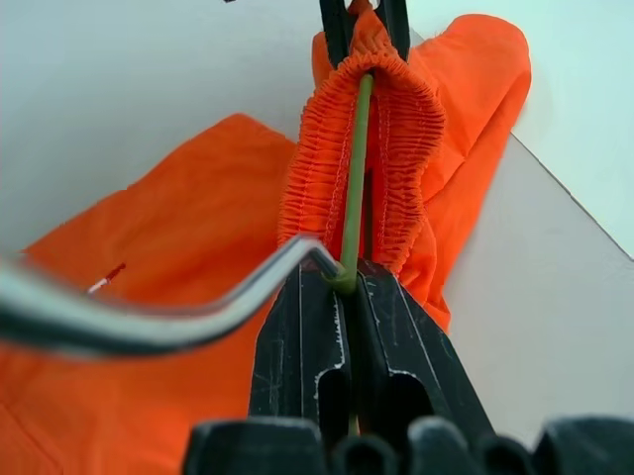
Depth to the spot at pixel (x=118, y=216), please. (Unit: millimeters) approx. 250 mm
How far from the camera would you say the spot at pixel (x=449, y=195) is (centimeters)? approx. 24.6 cm
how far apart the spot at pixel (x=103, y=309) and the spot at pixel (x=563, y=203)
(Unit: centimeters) approx. 30.1 cm
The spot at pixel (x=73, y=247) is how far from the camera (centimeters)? approx. 24.6 cm
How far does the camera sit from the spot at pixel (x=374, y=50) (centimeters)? approx. 12.3 cm
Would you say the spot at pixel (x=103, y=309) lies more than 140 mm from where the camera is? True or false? false
